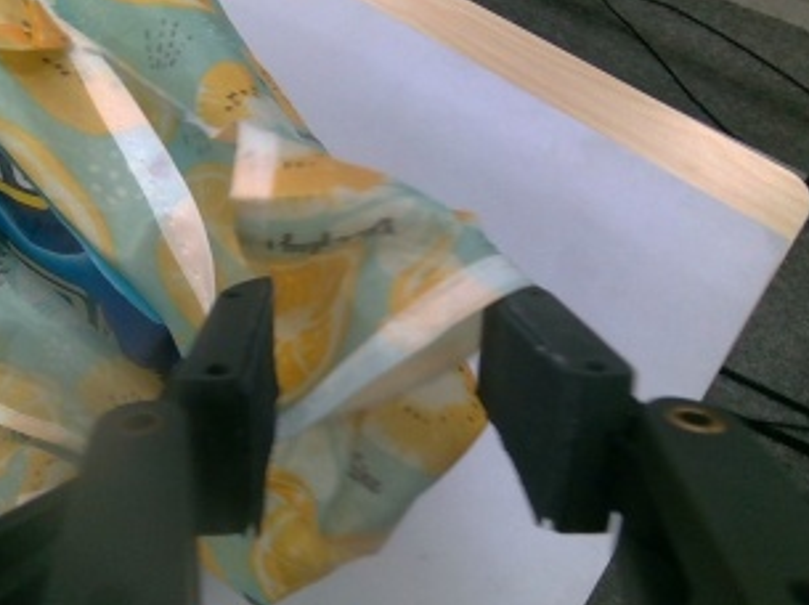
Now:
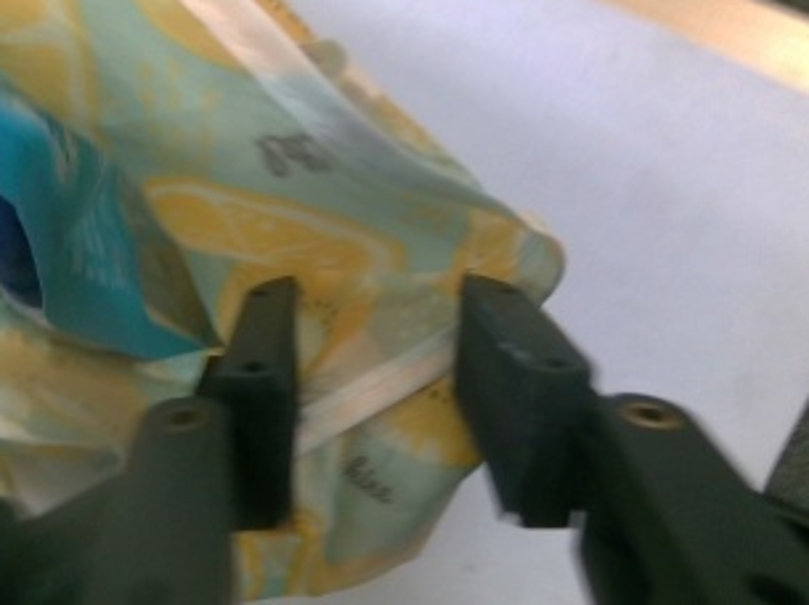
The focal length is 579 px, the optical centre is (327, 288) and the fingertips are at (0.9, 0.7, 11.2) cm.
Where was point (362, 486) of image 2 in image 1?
[355, 478]
